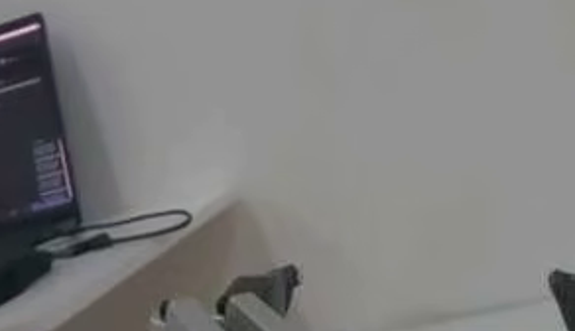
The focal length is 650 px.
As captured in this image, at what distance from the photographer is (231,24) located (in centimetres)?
78.9

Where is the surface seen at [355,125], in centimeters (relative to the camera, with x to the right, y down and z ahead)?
(8.0, -4.6, 74.2)

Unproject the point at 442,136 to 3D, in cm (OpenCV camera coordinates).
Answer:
(17.2, -3.1, 70.3)

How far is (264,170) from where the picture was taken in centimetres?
79.5

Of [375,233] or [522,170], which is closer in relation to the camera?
[522,170]

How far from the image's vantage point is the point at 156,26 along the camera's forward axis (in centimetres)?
82.9

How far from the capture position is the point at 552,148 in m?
0.657

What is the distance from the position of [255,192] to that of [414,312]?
0.236 meters

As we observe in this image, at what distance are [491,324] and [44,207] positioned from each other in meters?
0.563

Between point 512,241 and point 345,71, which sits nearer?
point 512,241

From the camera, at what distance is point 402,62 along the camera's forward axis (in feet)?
2.331

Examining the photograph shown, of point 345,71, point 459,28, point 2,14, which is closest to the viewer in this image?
point 459,28

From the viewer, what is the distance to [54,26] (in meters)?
0.889

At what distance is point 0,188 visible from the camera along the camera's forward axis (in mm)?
900

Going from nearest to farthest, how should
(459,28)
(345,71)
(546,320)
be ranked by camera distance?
(546,320) → (459,28) → (345,71)

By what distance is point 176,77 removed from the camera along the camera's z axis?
2.713 feet

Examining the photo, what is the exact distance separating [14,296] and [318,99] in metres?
0.361

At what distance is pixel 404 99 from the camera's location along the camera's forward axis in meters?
0.715

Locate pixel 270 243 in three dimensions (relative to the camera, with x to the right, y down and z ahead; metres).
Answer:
(-0.016, 0.093, 0.804)

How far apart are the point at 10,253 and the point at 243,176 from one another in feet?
0.903

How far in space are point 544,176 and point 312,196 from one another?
0.268 m

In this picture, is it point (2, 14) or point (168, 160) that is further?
point (2, 14)

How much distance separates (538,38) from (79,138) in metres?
0.591
